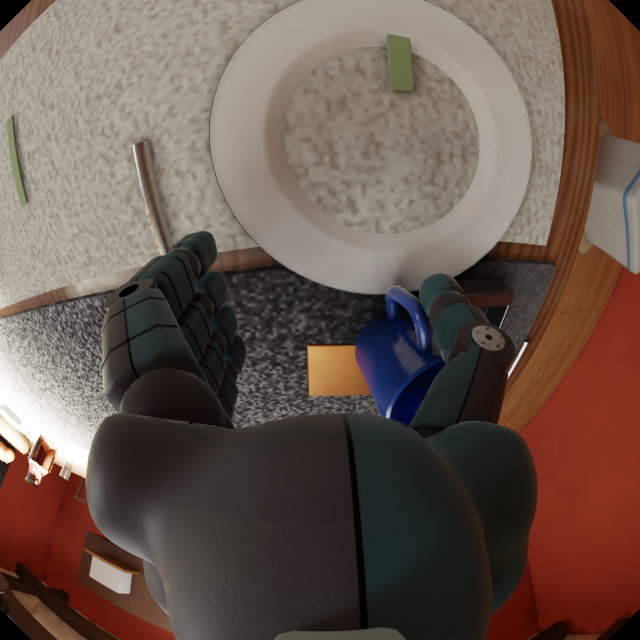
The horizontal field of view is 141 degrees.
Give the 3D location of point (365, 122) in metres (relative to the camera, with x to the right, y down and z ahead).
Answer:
(0.032, -0.139, 0.144)

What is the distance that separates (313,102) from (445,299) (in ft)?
0.521

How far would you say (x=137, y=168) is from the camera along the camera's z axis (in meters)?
0.143

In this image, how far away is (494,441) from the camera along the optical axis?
4.2cm

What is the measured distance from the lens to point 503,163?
14.8 centimetres

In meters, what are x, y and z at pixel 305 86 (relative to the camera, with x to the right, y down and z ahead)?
(-0.010, -0.160, 0.127)

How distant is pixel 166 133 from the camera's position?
0.452 ft

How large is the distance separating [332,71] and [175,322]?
186mm

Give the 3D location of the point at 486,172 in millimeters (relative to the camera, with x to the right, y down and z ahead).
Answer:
(136, -120, 157)

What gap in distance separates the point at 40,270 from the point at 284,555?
0.408m

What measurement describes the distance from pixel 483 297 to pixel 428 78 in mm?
189

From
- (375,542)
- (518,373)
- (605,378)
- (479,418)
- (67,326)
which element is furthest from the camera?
(605,378)

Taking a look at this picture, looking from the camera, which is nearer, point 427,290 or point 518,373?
point 427,290

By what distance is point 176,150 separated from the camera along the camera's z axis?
0.148 metres

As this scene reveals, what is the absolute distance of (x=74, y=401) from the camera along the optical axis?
0.371 m

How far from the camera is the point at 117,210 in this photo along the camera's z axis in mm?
169

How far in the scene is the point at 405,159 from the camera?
0.527 feet

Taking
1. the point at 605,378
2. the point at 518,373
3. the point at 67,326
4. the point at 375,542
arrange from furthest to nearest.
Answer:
the point at 605,378, the point at 518,373, the point at 67,326, the point at 375,542

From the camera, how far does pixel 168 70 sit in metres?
0.104

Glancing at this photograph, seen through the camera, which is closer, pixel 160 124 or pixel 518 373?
pixel 160 124

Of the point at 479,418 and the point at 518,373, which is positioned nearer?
the point at 479,418

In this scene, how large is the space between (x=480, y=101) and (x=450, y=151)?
0.054 metres

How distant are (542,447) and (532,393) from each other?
859 mm
